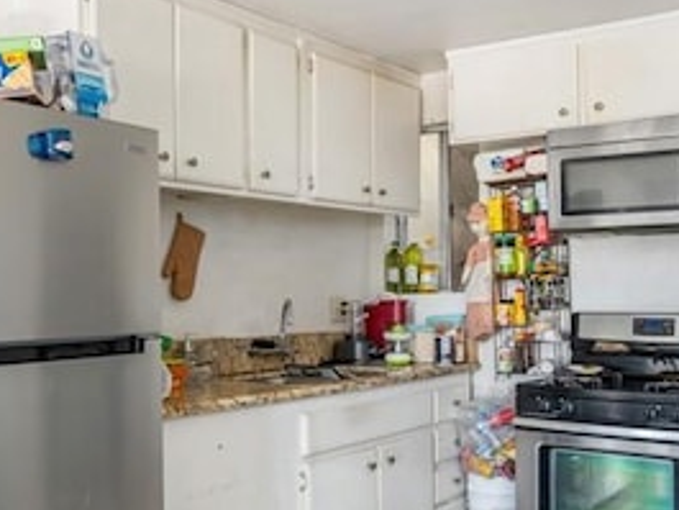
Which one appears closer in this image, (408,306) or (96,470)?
(96,470)

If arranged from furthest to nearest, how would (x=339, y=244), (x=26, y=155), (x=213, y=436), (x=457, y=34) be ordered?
(x=339, y=244)
(x=457, y=34)
(x=213, y=436)
(x=26, y=155)

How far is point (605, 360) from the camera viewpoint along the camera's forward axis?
3.39 m

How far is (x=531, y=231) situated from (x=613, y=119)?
71cm

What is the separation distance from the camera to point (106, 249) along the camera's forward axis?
207cm

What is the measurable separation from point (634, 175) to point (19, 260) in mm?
2181

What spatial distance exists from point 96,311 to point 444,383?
196cm

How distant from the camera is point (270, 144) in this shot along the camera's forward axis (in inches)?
125

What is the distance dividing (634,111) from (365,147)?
115cm

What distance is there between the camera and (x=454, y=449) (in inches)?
145

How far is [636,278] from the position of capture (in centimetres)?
344

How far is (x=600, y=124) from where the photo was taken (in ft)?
10.4

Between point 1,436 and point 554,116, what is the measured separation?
2.38m

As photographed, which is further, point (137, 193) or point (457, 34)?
point (457, 34)

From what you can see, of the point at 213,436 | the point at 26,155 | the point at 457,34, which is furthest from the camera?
the point at 457,34

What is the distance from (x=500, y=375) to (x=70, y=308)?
230cm

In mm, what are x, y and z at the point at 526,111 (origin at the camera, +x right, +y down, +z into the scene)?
(775, -587, 3406)

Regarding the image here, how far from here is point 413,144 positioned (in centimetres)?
401

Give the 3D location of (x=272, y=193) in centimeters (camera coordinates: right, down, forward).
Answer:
(-25, -23, 320)

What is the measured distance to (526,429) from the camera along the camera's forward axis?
3144mm

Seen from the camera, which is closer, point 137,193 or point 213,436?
point 137,193

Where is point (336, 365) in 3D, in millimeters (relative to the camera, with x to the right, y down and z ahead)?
(-5, 504, 3778)

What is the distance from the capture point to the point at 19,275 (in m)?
1.88
